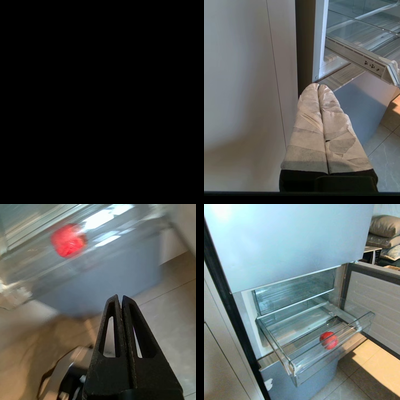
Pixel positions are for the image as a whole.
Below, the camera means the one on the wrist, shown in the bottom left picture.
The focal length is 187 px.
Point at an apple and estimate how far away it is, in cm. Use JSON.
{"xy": [68, 239], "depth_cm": 41.6}
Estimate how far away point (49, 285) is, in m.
0.482
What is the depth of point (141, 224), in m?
0.459
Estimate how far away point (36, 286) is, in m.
0.465
